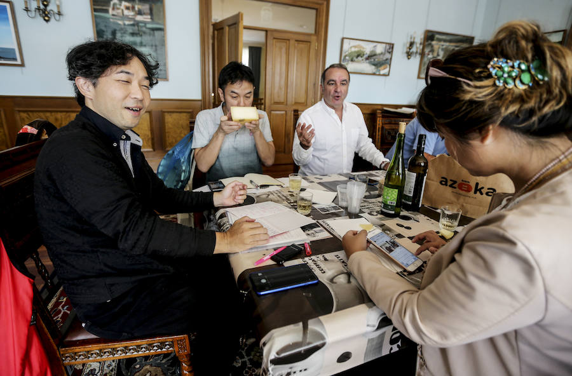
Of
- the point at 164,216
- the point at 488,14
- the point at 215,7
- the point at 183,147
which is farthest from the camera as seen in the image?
the point at 215,7

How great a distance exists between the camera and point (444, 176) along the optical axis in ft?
4.43

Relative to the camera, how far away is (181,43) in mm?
4223

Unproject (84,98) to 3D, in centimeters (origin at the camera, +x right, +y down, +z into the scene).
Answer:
(-81, -36, 118)

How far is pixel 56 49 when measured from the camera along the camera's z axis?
377cm

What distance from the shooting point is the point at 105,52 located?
1049 millimetres

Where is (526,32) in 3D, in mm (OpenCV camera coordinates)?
(495, -321, 603)

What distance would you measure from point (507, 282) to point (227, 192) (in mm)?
1093

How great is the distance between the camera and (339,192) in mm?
1372

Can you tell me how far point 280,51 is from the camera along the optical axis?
495cm

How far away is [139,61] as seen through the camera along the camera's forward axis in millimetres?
1141

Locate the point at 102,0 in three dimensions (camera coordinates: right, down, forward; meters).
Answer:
(-2.34, -2.38, 3.73)

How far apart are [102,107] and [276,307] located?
954 millimetres

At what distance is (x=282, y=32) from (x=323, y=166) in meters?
3.36

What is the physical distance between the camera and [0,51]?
3582 mm

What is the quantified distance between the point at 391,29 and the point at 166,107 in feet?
13.4

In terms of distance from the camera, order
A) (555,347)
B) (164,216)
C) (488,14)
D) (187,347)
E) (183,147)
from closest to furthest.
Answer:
(555,347)
(187,347)
(183,147)
(164,216)
(488,14)

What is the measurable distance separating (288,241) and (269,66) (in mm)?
4552

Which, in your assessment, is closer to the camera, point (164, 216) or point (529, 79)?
point (529, 79)

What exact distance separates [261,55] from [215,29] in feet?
14.2

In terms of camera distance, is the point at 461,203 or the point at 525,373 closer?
the point at 525,373

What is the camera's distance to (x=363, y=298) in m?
0.75

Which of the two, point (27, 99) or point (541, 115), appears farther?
point (27, 99)
